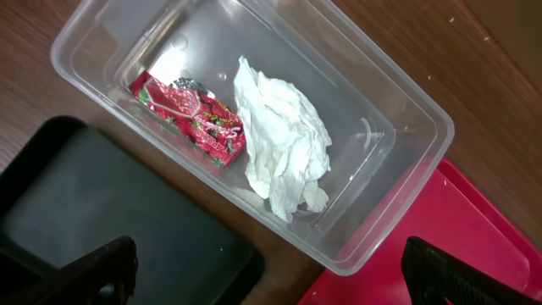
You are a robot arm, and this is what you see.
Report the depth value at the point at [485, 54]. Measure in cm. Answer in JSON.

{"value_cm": 38.2}

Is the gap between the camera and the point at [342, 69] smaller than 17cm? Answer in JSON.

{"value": false}

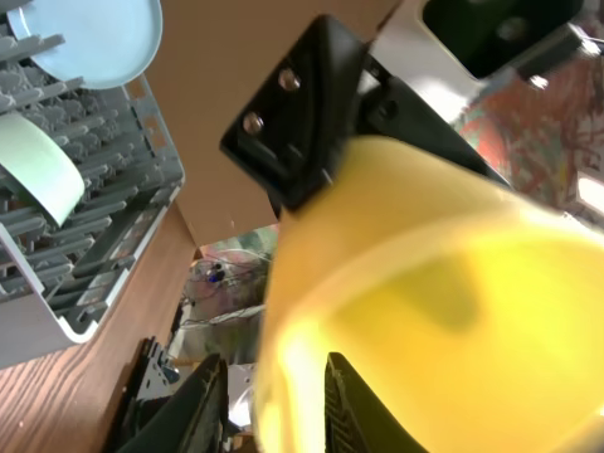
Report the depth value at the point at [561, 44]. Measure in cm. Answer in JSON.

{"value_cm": 15.9}

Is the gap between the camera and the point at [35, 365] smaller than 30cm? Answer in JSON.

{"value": false}

